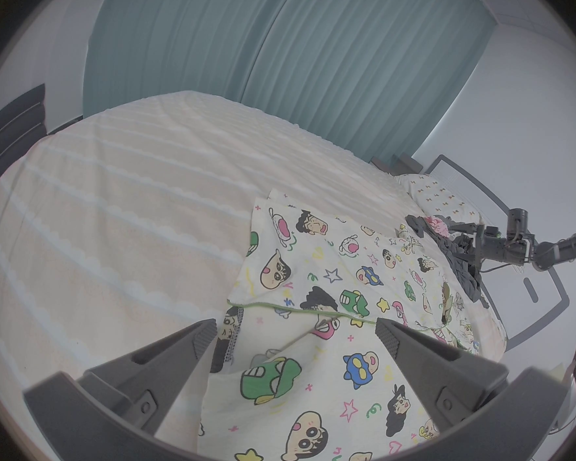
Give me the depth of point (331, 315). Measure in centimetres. 18.0 centimetres
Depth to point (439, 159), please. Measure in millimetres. 1108 millimetres
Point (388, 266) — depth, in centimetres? 30.3 centimetres
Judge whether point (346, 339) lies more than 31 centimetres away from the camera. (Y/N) N
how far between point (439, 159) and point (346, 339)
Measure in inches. 69.0 inches
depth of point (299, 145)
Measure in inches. 25.3 inches
